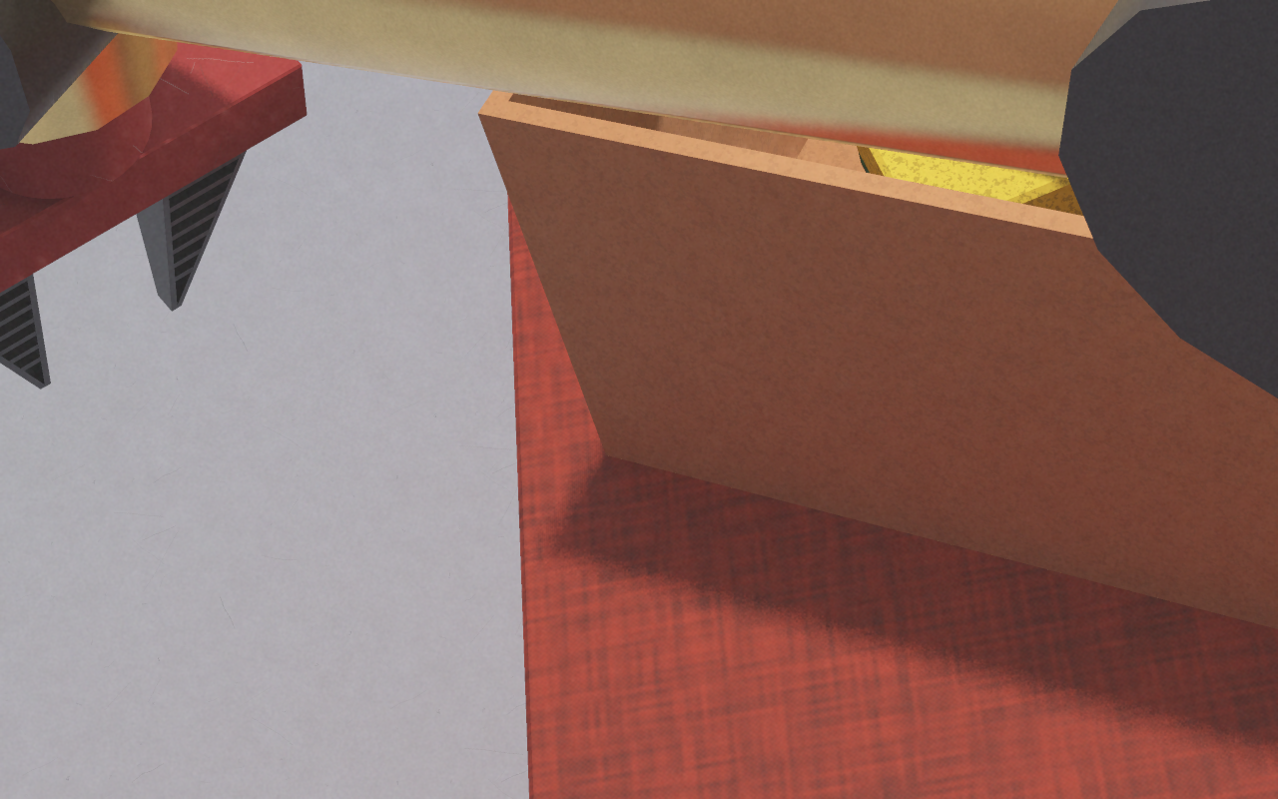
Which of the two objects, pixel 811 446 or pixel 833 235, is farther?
pixel 811 446

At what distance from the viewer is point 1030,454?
90.3 centimetres

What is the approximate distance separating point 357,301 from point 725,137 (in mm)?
1289

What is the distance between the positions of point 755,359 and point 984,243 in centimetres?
12.2

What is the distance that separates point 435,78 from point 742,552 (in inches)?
13.60

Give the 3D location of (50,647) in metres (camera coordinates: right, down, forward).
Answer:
(-0.432, 0.182, 2.141)

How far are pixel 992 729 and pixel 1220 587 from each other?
84mm

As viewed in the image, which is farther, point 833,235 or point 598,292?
point 598,292

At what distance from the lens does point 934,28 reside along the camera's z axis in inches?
21.72

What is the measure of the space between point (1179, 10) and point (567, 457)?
0.57 metres

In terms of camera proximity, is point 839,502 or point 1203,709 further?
point 839,502

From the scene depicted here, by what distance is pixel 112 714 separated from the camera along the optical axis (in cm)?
208.8

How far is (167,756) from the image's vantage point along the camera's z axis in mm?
2052

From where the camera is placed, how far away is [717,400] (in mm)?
962

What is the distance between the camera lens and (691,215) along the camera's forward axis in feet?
2.91

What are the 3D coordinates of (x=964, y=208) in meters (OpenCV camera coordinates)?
(0.092, -0.054, 0.826)

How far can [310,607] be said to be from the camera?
2.11 meters

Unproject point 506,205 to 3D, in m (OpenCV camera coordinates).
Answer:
(-0.106, -0.155, 2.330)

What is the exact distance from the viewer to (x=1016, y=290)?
842 mm

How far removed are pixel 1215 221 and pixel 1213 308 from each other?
0.080ft

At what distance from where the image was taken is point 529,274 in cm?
108.9
